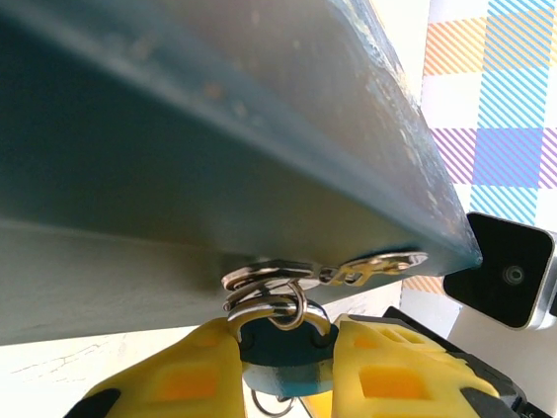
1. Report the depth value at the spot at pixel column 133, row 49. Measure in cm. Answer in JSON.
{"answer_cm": 3.1}
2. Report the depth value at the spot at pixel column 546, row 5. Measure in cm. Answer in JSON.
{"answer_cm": 54.8}
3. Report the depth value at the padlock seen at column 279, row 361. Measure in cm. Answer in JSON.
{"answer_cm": 8.7}
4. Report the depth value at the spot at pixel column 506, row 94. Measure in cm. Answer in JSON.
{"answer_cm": 57.1}
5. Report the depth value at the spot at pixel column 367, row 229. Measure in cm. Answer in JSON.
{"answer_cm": 7.1}
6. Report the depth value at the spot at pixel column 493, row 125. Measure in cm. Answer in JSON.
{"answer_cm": 57.8}
